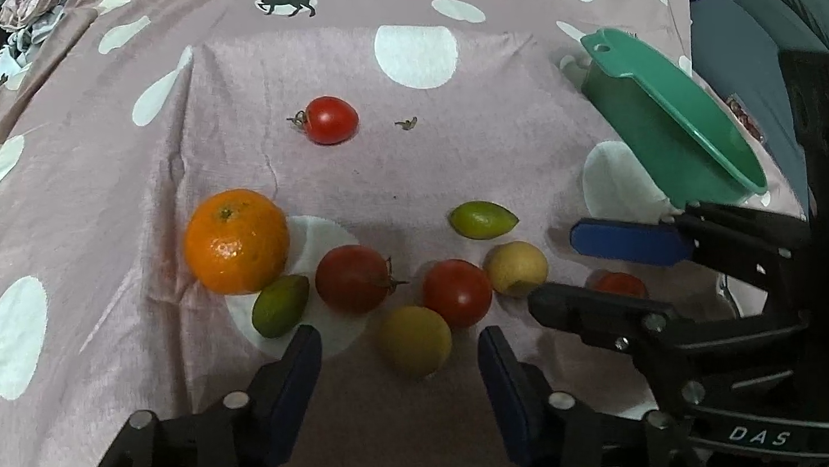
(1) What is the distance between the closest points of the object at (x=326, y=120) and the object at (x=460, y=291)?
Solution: 9.3 cm.
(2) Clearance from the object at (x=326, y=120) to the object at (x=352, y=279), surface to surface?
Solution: 7.5 cm.
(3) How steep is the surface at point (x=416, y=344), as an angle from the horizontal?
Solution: 15°.
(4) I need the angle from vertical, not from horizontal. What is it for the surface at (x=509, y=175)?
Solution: 90°.
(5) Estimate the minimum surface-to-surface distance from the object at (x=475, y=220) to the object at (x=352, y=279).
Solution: 4.4 cm.
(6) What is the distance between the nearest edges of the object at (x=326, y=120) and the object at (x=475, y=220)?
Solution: 7.2 cm.
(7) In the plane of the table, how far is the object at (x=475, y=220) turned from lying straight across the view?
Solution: 3°.
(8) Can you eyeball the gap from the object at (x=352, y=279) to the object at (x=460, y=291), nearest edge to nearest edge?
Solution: 1.0 cm.
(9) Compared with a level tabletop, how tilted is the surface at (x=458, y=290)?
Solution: 12°.
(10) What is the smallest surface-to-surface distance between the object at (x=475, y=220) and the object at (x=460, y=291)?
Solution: 2.9 cm.
